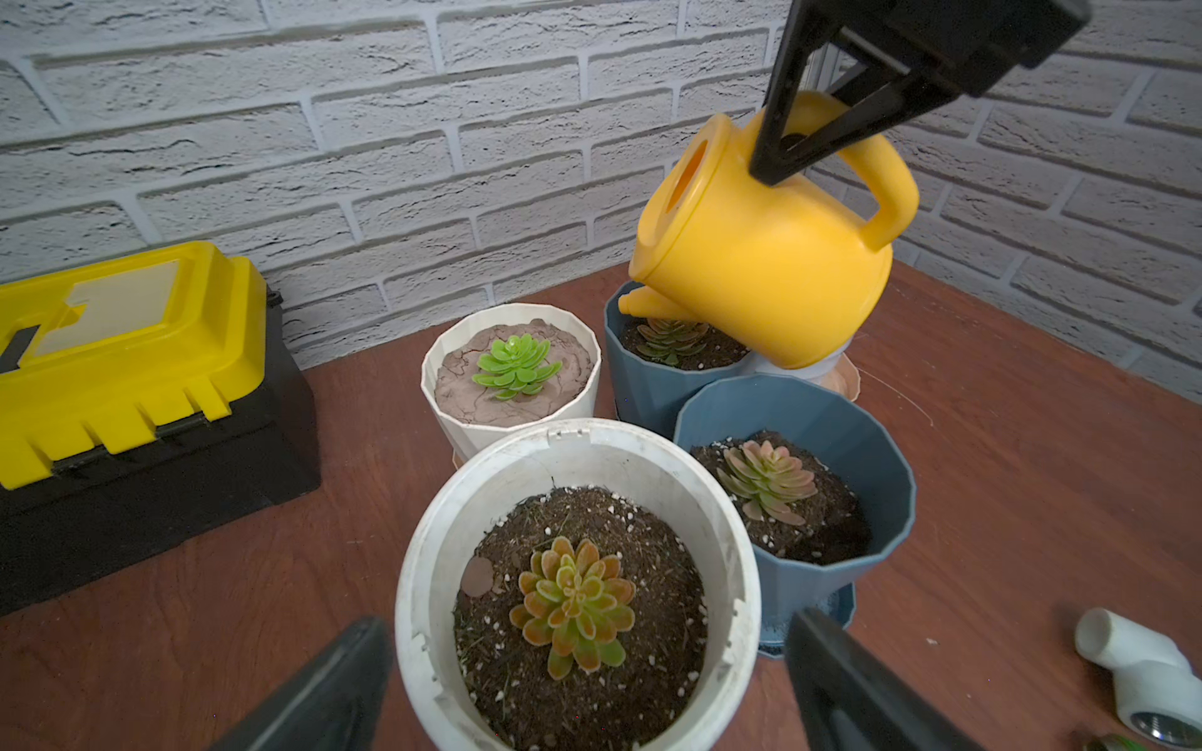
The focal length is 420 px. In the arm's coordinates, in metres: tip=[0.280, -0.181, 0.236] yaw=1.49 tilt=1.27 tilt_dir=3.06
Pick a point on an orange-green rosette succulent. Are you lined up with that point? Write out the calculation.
Orange-green rosette succulent: pixel (573, 611)
Going straight down, the gripper lands at: (592, 738)
Error right in the picture ≈ -0.009 m
Error up in the picture ≈ 0.044 m
Picture right, in the arm's axes = (cos(yaw), sin(yaw)) = (cos(1.49), sin(1.49)) = (0.081, 0.997)
Picture up, in the arm's axes = (-sin(yaw), cos(yaw)) = (-0.997, 0.081)
Move = error right · picture right + error up · picture up = -0.009 · (0.081, 0.997) + 0.044 · (-0.997, 0.081) = (-0.045, -0.005) m
Target = tip + move = (0.280, -0.181) + (-0.045, -0.005) = (0.235, -0.186) m
Distance to move = √((-0.045)² + (-0.005)²) = 0.045 m
Lined up (within 0.02 m)? 0.045 ≥ 0.02, so no
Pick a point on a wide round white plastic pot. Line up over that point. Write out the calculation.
Wide round white plastic pot: pixel (611, 455)
Going straight down, the gripper lands at: (592, 738)
Error right in the picture ≈ 0.013 m
Error up in the picture ≈ 0.127 m
Picture right, in the arm's axes = (cos(yaw), sin(yaw)) = (cos(1.49), sin(1.49)) = (0.081, 0.997)
Picture up, in the arm's axes = (-sin(yaw), cos(yaw)) = (-0.997, 0.081)
Move = error right · picture right + error up · picture up = 0.013 · (0.081, 0.997) + 0.127 · (-0.997, 0.081) = (-0.126, 0.023) m
Target = tip + move = (0.280, -0.181) + (-0.126, 0.023) = (0.154, -0.158) m
Distance to move = √((-0.126)² + 0.023²) = 0.128 m
Already lined up (within 0.02 m)? 0.128 ≥ 0.02, so no
